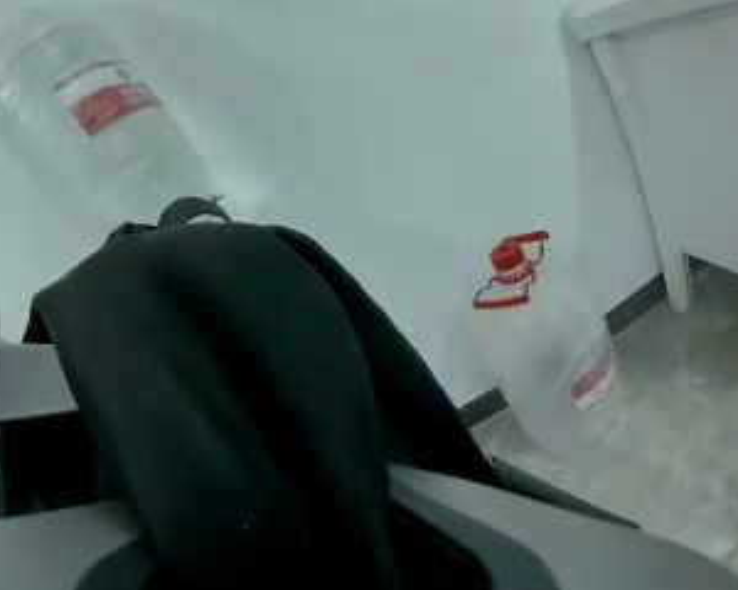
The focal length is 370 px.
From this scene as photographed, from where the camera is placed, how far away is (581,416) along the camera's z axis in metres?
0.788

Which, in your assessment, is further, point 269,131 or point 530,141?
point 530,141

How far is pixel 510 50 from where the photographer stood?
0.699 m

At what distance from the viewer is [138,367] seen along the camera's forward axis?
0.076 meters

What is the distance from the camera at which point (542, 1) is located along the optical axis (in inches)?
26.11

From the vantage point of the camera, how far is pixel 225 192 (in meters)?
0.722

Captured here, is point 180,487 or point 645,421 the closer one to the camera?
point 180,487

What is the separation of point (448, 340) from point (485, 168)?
425mm

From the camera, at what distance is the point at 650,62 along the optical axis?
58.9 cm

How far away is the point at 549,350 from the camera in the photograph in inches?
28.28

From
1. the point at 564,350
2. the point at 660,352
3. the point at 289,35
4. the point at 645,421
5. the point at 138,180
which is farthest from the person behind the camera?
the point at 660,352

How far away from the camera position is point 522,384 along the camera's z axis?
0.790 meters

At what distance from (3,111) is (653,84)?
4.033ft

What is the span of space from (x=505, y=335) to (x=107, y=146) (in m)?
0.769

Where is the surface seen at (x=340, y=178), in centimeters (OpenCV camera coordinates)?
(-5.7, -24.3, 75.1)

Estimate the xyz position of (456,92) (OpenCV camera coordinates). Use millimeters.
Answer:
(189, -422, 719)

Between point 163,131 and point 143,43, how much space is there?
25.9cm

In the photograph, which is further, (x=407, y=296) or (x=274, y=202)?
(x=407, y=296)

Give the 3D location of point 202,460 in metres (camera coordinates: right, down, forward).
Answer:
(-0.034, 0.035, 0.069)

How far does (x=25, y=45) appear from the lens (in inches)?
15.31

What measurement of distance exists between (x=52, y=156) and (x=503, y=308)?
826 mm

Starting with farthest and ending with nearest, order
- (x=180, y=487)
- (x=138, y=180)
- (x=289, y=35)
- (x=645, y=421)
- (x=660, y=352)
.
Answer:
(x=660, y=352), (x=645, y=421), (x=289, y=35), (x=138, y=180), (x=180, y=487)

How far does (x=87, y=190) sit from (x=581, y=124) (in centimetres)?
102.3
